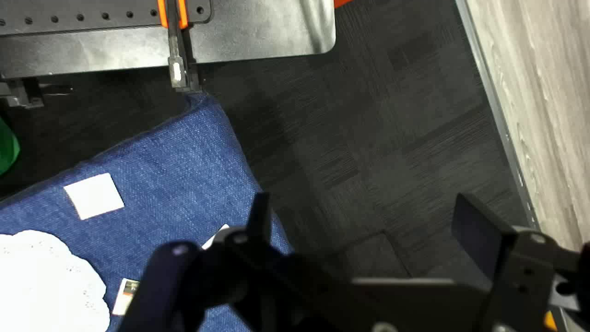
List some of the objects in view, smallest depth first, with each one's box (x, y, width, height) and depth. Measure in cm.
1. black orange clamp: [158, 0, 43, 93]; 43.4 cm
2. white paper square: [64, 173, 60, 47]; 51.5 cm
3. white paper doily: [0, 230, 110, 102]; 52.4 cm
4. green object: [0, 118, 20, 56]; 110.4 cm

